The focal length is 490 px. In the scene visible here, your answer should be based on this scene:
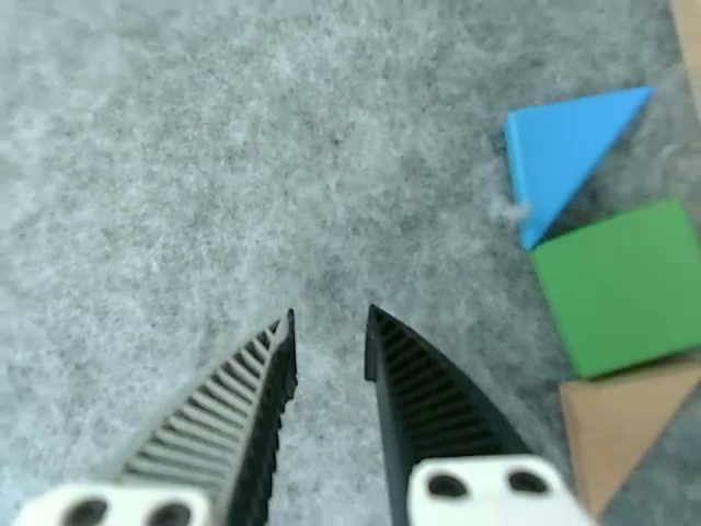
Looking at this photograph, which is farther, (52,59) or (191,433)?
(52,59)

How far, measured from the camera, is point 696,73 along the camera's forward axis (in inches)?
4.52

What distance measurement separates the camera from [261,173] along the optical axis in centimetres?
13.9

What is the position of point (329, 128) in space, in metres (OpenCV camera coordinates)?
(-0.005, -0.037, 0.136)

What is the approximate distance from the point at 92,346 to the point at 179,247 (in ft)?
0.135

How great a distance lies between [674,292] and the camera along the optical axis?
0.389 feet

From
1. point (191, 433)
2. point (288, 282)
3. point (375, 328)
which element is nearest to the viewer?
point (191, 433)

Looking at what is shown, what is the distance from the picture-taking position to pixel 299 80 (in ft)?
0.445

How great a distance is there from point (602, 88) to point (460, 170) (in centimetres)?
4.0

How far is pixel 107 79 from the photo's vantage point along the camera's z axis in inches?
5.59

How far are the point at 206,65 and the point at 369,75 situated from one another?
4.6 cm

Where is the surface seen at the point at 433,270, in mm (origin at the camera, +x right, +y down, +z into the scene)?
(23, 1, 135)

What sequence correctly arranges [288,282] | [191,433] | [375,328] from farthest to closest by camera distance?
[288,282]
[375,328]
[191,433]

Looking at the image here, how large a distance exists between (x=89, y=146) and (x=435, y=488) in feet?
0.432

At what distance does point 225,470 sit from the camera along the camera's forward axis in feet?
0.254

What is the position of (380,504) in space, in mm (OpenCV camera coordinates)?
(9, 68, 141)

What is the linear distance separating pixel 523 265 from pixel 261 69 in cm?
8.9

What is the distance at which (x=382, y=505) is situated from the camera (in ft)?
0.463

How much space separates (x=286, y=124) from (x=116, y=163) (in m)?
0.051

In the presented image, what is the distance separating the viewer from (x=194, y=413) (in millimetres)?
89

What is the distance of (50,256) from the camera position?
14.9cm

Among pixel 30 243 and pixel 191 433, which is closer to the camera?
pixel 191 433

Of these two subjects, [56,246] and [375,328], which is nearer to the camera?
[375,328]
